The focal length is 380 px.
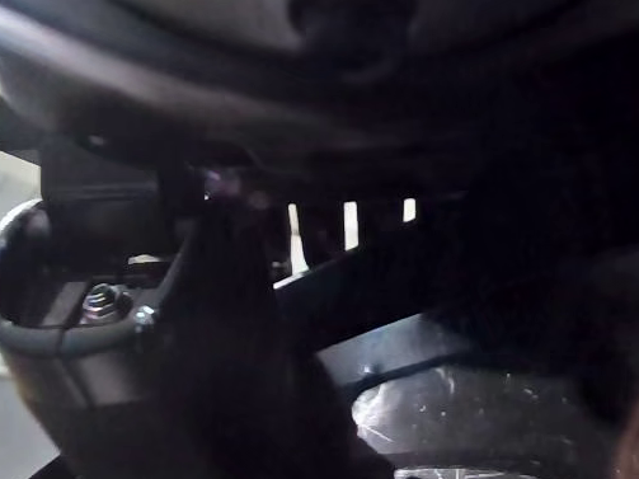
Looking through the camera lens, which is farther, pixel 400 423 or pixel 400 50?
pixel 400 423

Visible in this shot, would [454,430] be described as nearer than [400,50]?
No

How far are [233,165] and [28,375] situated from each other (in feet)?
0.139

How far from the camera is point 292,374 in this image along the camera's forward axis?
8.1cm

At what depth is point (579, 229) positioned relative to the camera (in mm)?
83

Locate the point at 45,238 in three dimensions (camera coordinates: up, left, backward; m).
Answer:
(0.000, 0.043, -0.060)

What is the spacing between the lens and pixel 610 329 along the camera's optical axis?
8.6 centimetres

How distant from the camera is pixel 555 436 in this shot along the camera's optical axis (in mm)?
81

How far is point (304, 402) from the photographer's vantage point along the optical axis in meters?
0.083

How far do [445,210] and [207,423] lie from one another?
64mm

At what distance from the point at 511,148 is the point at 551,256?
3.2cm

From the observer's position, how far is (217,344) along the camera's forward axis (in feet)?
0.204

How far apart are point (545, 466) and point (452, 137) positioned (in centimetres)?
7.0

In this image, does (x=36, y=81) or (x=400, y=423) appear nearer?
(x=36, y=81)

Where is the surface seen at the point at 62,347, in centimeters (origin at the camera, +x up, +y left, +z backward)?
(-1.4, 3.3, -4.9)

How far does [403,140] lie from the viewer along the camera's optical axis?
62 millimetres

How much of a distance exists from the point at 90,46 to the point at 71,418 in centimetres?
5.3

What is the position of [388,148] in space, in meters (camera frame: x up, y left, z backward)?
(0.015, -0.011, -0.063)

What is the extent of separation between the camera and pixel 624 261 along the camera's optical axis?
85mm

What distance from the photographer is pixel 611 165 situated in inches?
3.14

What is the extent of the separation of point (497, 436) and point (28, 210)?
0.329 ft
